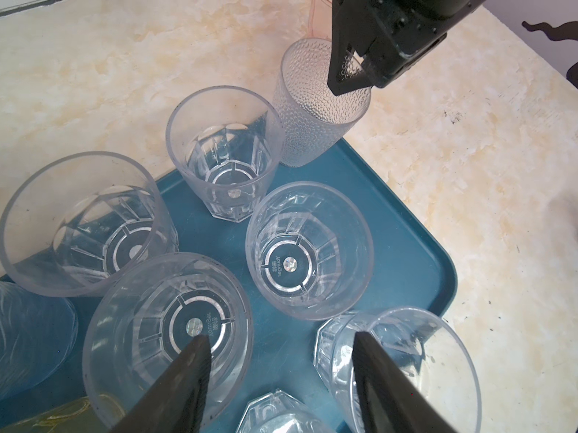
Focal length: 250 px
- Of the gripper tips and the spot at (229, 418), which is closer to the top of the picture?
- The gripper tips
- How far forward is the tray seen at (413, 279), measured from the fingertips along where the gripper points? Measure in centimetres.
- 13.5 centimeters
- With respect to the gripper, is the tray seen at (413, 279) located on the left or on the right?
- Right
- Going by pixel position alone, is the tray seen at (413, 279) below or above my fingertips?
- Above
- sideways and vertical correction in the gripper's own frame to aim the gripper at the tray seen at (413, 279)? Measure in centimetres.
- Right by 14.2 centimeters / down by 9.0 centimeters
